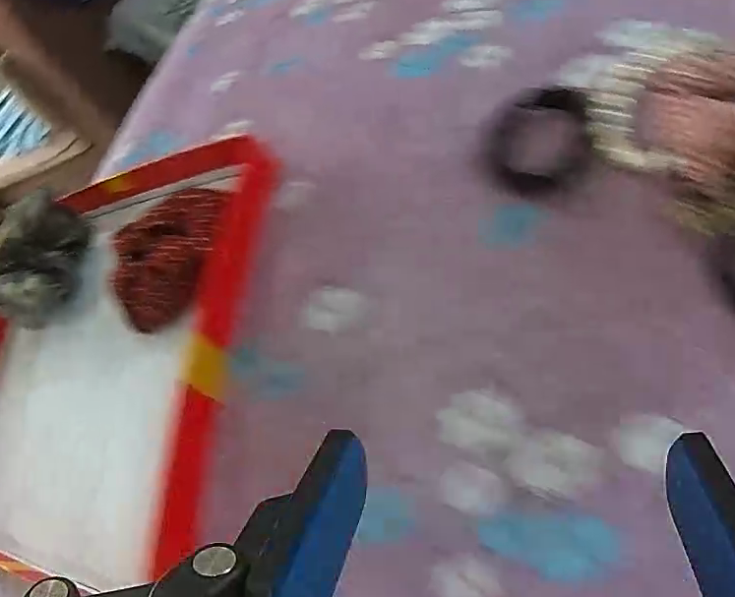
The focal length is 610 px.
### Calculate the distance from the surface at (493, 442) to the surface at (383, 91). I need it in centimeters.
Straight line: 21.9 cm.

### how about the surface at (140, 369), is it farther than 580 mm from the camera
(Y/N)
N

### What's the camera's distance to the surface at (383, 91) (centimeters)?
Depth: 34.2 cm.

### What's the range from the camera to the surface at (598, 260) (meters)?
About 0.223 m.

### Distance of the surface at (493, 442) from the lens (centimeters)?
Roughly 21.4 cm.

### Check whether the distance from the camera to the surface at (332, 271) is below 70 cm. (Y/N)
Y

